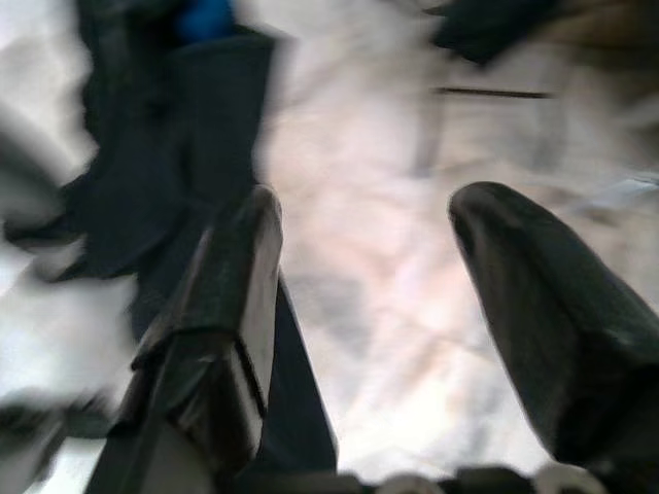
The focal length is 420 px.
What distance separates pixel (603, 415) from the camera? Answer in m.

Roughly 0.066m from the viewpoint.

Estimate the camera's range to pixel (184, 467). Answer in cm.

Estimated at 6.3cm.

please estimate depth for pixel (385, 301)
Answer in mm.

It's roughly 985mm from the lens.

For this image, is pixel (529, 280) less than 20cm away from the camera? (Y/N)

Y

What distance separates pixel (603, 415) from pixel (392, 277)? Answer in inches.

37.4in or so.

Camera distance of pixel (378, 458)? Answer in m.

Roughly 0.878m from the viewpoint.

